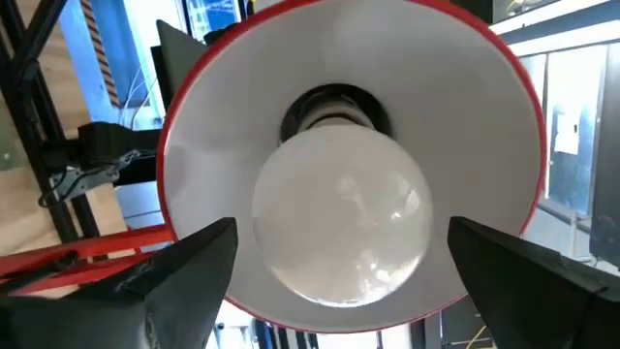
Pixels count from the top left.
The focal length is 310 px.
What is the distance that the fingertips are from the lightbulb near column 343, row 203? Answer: It's 1.3 cm.
